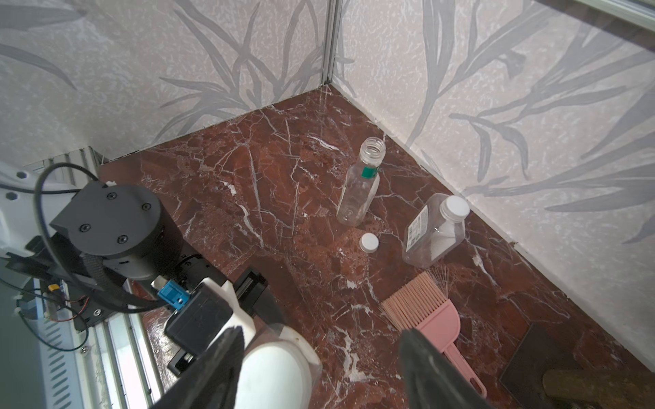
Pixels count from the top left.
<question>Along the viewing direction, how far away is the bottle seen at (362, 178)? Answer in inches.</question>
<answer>16.1 in</answer>
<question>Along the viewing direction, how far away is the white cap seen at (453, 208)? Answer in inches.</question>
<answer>14.8 in</answer>
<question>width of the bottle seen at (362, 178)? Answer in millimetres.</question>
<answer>61 mm</answer>
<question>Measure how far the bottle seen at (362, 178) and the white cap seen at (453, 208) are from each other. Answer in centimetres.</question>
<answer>15.5 cm</answer>
